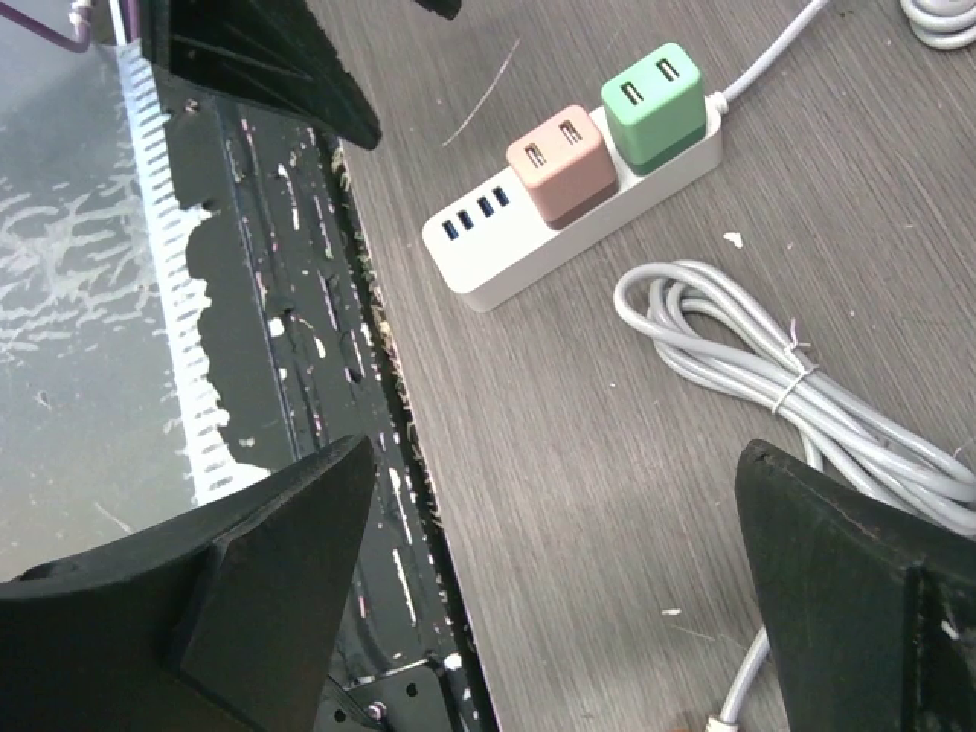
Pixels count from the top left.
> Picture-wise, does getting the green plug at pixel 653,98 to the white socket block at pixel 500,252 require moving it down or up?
Down
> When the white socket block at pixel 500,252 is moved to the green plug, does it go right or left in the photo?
Right
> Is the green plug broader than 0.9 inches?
Yep
